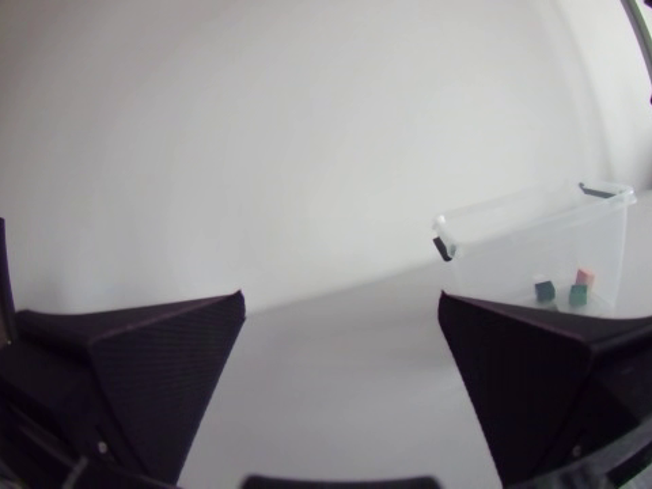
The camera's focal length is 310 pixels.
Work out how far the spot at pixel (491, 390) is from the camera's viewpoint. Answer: 7.4 cm
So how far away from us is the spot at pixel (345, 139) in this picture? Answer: 71.1 cm
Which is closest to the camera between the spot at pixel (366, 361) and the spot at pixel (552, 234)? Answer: the spot at pixel (552, 234)
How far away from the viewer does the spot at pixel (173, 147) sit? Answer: 71.7 cm
